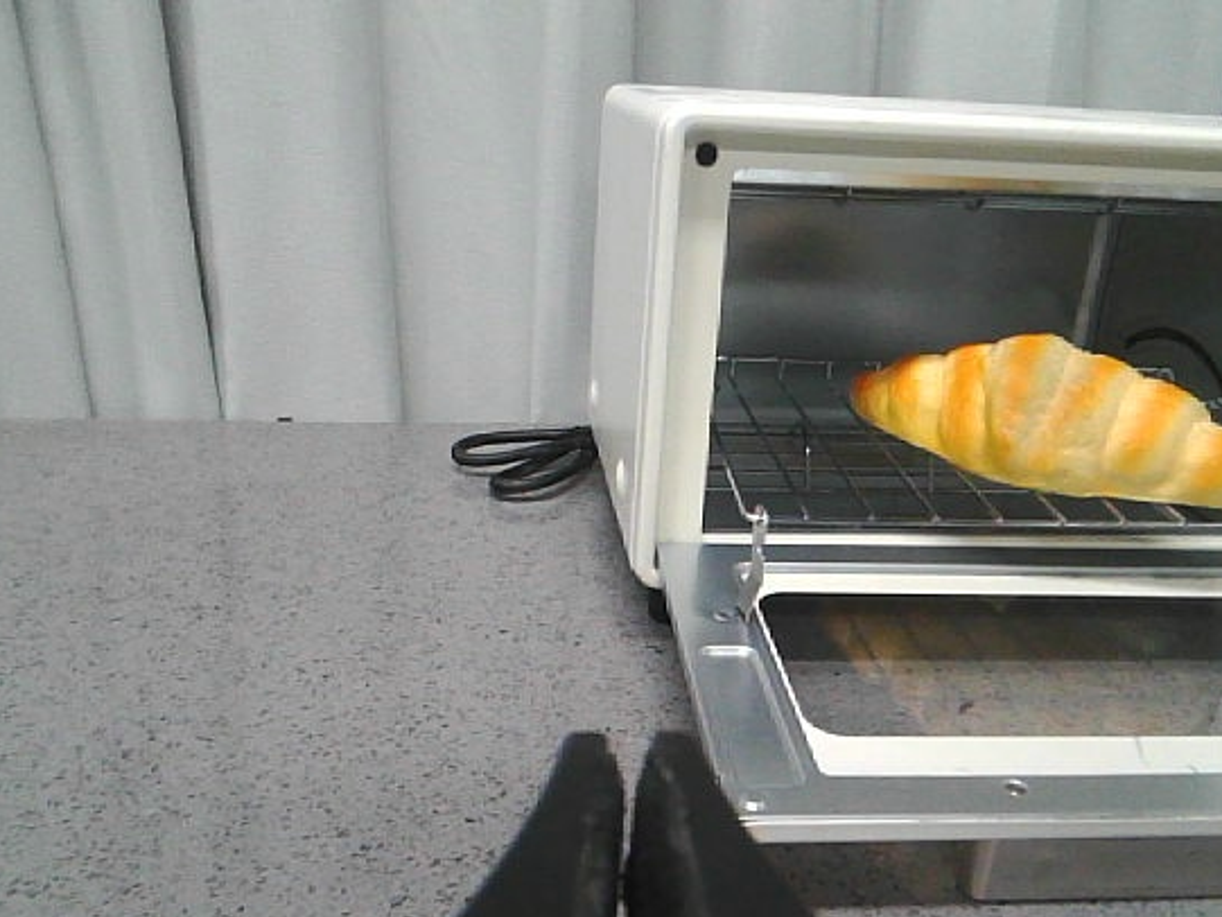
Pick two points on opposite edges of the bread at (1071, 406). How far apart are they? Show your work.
Real size ≈ 5.3 cm
Edges: (1050, 491), (1085, 353)
Apparent size = √((1085 − 1050)² + (491 − 353)²) = 142 px
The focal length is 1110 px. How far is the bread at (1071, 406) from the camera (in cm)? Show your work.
Distance from the camera = focal length × real size / apparent size = 1110 × 5.3 / 142 = 41.4 cm
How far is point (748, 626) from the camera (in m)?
0.383
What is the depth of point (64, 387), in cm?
65.2
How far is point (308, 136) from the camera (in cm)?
61.3
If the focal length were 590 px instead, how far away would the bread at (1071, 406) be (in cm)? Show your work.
Distance from the camera = focal length × real size / apparent size = 590 × 5.3 / 142 = 22.0 cm
